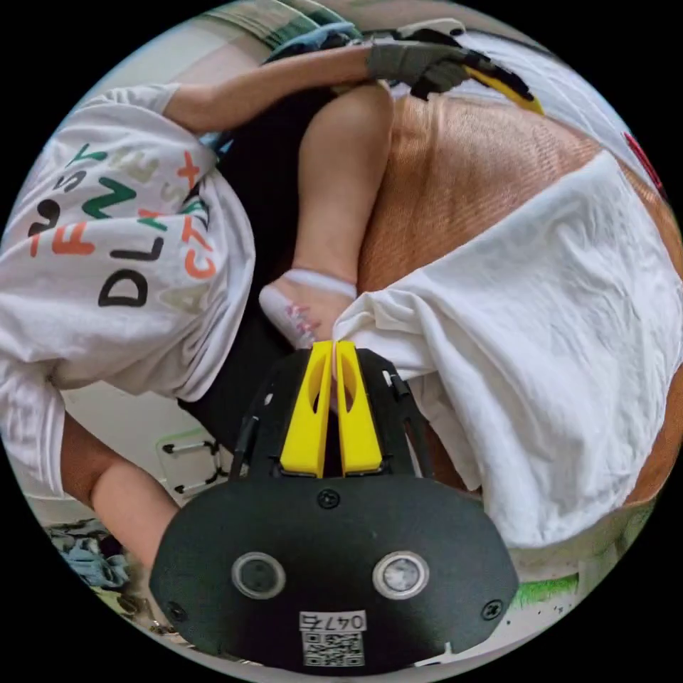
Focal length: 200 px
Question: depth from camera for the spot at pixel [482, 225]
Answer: About 13.7 centimeters.

